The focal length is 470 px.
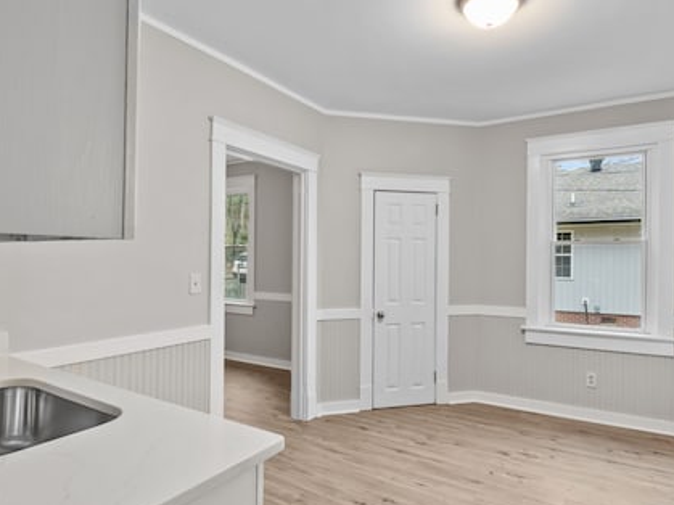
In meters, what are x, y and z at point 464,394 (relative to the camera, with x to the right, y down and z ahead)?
(1.15, 1.29, 4.25)

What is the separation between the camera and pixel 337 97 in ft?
12.3

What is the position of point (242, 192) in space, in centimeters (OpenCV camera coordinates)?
(-118, -75, 595)

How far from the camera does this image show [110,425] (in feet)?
3.71

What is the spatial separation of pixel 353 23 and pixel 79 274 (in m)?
1.91

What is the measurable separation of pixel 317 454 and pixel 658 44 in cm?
330

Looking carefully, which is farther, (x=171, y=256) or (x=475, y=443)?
(x=475, y=443)

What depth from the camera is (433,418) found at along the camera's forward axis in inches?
150

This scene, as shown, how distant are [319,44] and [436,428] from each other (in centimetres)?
284

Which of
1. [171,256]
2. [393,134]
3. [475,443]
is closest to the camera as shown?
[171,256]

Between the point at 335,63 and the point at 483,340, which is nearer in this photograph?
the point at 335,63

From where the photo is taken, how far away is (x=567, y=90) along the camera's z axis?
3.47 meters

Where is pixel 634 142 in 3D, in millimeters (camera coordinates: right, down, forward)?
(2317, -858, 3587)

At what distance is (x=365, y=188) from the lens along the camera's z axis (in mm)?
4081

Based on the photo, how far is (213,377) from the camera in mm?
2938

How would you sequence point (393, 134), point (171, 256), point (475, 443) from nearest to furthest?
point (171, 256) < point (475, 443) < point (393, 134)

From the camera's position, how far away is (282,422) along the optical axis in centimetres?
379

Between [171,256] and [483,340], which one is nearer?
[171,256]

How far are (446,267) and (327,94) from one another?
1.82 metres

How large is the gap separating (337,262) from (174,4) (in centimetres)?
224

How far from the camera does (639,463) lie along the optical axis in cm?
295

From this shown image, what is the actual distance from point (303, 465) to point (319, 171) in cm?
225

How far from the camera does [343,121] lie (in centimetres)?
408
